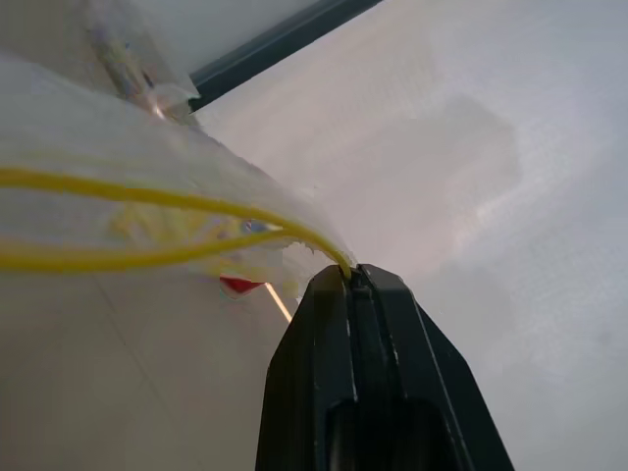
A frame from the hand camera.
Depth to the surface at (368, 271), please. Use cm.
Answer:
9
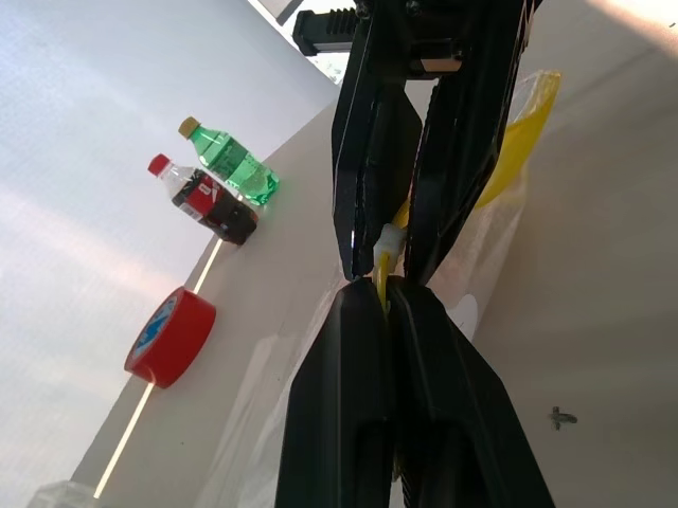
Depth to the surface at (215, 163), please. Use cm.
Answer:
59
